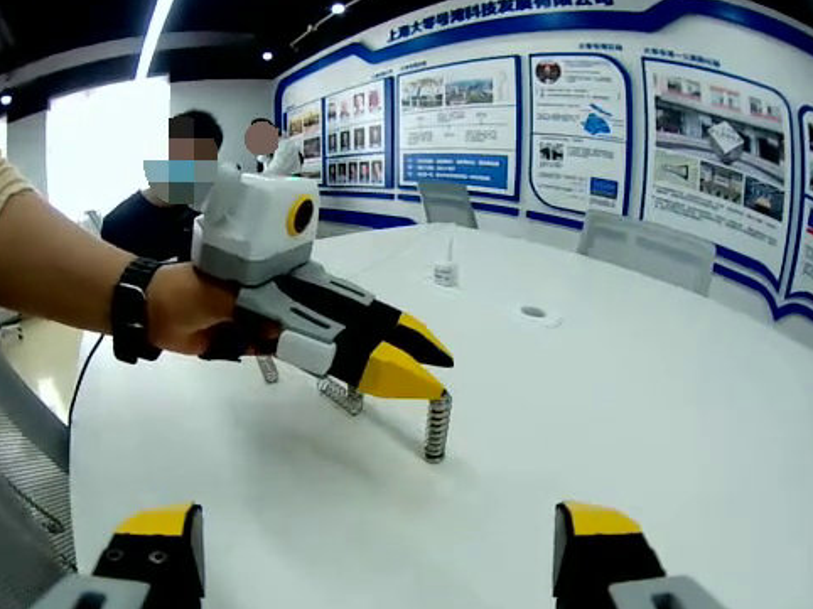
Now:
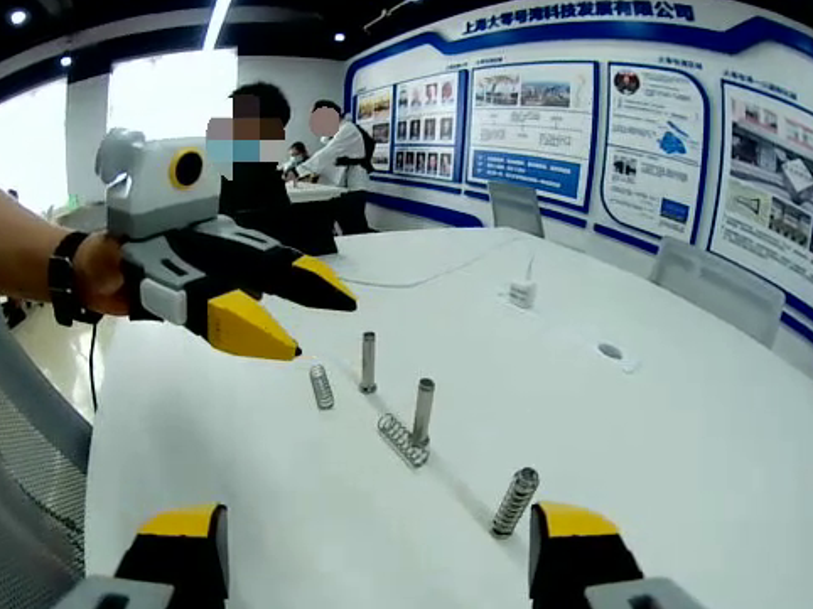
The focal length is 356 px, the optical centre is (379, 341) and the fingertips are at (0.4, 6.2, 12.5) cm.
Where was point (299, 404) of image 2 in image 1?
[252, 384]
